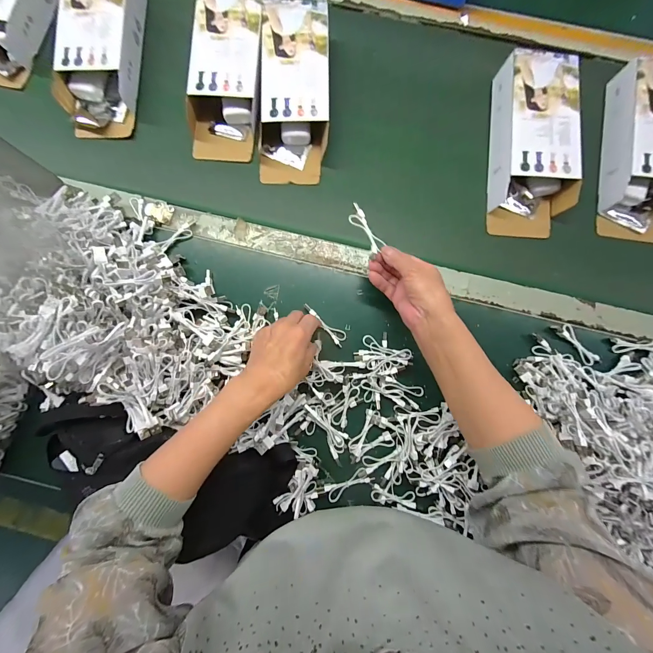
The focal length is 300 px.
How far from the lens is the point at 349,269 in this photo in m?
0.46

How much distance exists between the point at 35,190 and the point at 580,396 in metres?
0.78

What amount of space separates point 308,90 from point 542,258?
46.5 centimetres

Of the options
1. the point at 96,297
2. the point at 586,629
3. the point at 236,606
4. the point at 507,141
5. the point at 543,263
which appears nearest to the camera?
the point at 586,629

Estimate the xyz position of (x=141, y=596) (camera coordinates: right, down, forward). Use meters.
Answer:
(-0.131, 0.191, 0.214)

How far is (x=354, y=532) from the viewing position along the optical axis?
0.31 m

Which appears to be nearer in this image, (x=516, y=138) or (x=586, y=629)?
(x=586, y=629)

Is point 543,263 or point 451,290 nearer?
point 451,290

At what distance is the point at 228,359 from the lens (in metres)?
0.42

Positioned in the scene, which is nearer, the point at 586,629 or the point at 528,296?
the point at 586,629

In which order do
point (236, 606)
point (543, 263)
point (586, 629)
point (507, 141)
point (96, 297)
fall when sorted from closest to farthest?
point (586, 629) → point (236, 606) → point (96, 297) → point (507, 141) → point (543, 263)

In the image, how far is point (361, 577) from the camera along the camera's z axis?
0.26 m

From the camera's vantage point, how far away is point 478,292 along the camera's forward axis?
0.45m

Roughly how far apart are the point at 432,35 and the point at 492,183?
265 millimetres

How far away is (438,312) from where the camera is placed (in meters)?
0.33

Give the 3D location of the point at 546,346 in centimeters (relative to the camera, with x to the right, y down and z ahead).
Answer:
(30.9, 2.8, 42.3)

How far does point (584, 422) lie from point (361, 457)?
27.6cm

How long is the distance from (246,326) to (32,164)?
0.36 meters

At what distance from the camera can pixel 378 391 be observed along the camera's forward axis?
0.42 metres

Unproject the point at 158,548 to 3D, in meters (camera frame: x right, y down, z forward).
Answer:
(-0.158, 0.209, 0.286)

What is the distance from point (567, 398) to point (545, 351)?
0.233ft

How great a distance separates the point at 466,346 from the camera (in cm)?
32.6

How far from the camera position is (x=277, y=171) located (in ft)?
1.56
